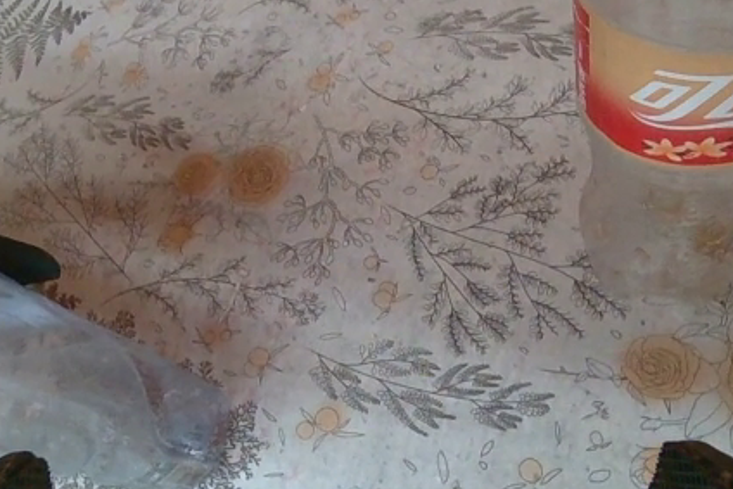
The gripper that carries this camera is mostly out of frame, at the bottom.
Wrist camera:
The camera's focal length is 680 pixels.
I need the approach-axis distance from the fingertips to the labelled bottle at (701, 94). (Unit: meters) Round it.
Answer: 0.08
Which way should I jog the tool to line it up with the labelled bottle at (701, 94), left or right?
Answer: right
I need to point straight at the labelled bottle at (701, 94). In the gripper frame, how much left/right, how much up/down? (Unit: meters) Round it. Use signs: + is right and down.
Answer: 0.08, -0.04
